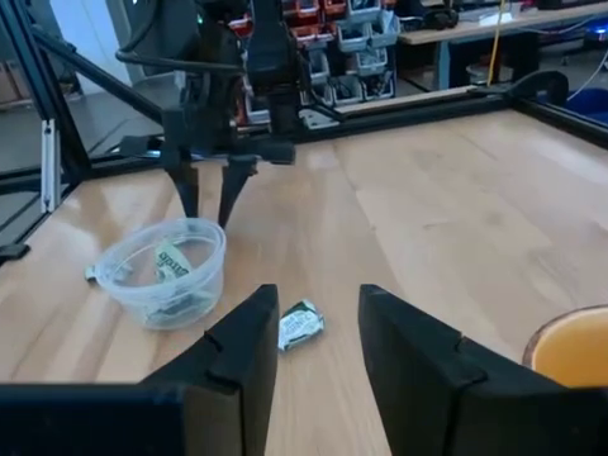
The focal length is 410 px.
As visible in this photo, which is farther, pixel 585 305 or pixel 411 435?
pixel 585 305

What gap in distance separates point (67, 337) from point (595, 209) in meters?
0.484

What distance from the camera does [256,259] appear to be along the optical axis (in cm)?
39.5

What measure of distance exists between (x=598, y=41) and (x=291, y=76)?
353.4cm

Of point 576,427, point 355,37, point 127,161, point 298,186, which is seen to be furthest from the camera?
point 355,37

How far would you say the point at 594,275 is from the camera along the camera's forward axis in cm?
31.9

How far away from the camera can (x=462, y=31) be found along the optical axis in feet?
6.800

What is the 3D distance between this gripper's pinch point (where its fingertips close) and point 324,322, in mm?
205

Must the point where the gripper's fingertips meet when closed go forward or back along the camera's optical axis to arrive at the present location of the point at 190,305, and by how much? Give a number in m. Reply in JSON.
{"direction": "forward", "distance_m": 0.199}

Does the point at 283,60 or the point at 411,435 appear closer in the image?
the point at 411,435

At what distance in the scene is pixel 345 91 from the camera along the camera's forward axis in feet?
7.256

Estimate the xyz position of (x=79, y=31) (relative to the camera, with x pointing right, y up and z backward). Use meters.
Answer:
(-2.402, 2.104, -4.201)

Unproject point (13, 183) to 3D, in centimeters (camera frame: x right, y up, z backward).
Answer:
(-49.8, 7.7, -66.5)

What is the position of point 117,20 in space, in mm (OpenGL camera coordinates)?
(-2003, 2219, -4245)

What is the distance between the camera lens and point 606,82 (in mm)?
2963

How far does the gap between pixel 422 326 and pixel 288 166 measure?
530 mm

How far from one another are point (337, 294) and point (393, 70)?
6.703ft

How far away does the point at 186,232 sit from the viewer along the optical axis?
366mm

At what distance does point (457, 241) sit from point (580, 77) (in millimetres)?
3281

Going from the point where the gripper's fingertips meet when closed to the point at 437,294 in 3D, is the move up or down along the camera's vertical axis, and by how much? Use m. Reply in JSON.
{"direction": "down", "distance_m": 0.032}

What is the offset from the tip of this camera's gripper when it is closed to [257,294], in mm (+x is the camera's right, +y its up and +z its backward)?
(-14, 3, 12)

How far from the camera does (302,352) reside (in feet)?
0.933

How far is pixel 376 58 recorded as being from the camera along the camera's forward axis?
2.083 metres

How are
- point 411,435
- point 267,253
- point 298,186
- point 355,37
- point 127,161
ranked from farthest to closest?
1. point 355,37
2. point 127,161
3. point 298,186
4. point 267,253
5. point 411,435

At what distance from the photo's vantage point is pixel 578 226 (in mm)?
376

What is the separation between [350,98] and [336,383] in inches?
82.80

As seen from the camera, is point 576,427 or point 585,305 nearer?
point 576,427
